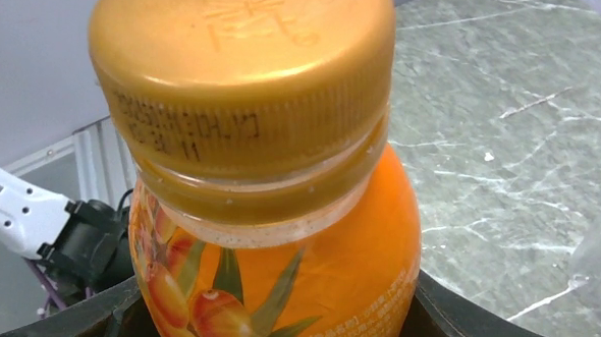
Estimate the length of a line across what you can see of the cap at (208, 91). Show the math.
Actual size ≈ 3.5 cm
Opposite edges: (103, 91), (388, 91)
Apparent size = 388 - 103 = 285 px
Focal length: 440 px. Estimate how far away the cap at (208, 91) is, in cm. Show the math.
Depth = focal length × actual size / apparent size = 440 × 3.5 / 285 = 5.4 cm
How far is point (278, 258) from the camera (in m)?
0.070
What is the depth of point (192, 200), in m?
0.060
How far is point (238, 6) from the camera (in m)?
0.054
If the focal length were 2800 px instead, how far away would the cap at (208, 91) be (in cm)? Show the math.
Depth = focal length × actual size / apparent size = 2800 × 3.5 / 285 = 34.4 cm
